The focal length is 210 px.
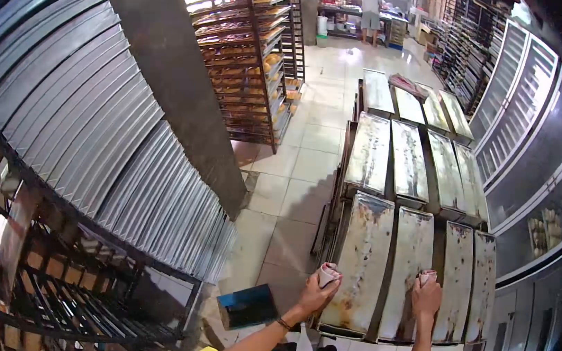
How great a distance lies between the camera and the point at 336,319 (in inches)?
17.37

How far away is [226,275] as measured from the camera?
1.34 meters

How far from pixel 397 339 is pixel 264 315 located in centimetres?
122.2

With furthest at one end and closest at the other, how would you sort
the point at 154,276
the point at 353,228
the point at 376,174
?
the point at 154,276, the point at 376,174, the point at 353,228

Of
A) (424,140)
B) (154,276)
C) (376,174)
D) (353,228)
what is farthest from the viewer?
(154,276)

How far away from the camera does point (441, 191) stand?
2.075ft

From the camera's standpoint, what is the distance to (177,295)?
1.30m

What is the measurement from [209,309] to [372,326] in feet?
3.99

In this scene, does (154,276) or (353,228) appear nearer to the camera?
(353,228)

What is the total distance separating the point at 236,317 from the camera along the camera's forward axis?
4.052 ft

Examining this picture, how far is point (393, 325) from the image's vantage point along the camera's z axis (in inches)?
16.03

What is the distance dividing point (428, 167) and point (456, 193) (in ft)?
0.56

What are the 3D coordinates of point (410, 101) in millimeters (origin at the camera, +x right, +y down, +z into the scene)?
(679, -393, 910)

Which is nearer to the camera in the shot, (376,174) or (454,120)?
(376,174)

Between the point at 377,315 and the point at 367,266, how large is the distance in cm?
14.8

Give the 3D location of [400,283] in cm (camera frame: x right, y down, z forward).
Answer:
(34.6, 29.5, 47.3)

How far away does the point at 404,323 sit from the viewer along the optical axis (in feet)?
1.32

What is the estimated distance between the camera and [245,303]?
128.7 centimetres

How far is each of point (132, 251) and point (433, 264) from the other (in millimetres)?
2019

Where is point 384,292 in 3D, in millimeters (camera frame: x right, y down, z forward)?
(293, 313, 469)

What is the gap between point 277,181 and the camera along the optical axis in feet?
6.39

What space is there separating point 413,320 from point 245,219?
145.1 cm

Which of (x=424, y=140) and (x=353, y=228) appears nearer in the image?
(x=353, y=228)
